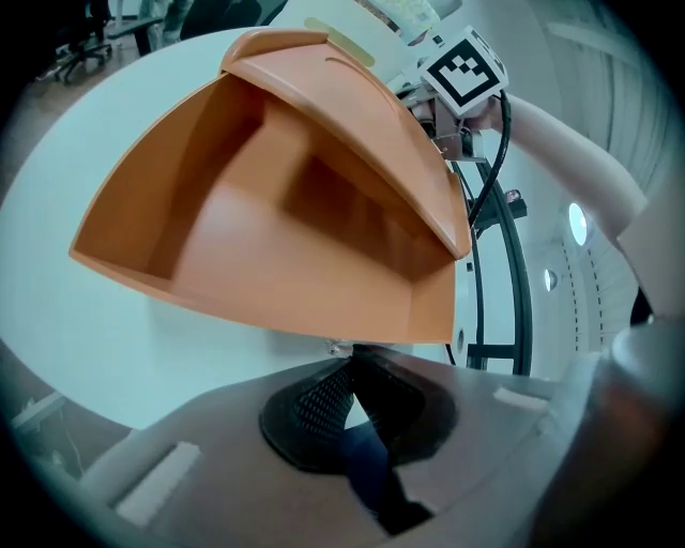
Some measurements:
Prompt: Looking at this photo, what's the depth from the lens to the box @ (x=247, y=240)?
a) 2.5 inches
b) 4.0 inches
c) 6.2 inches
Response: b)

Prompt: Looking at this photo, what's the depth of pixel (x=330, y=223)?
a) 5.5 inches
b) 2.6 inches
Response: a)

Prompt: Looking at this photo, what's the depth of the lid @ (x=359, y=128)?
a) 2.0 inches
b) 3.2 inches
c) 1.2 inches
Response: b)

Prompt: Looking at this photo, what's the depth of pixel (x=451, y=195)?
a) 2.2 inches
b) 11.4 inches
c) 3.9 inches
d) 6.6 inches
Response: d)

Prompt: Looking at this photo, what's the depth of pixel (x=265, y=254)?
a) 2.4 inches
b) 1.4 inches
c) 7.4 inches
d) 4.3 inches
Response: d)

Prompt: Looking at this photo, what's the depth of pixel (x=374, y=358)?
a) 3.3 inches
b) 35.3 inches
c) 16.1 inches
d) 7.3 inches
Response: a)

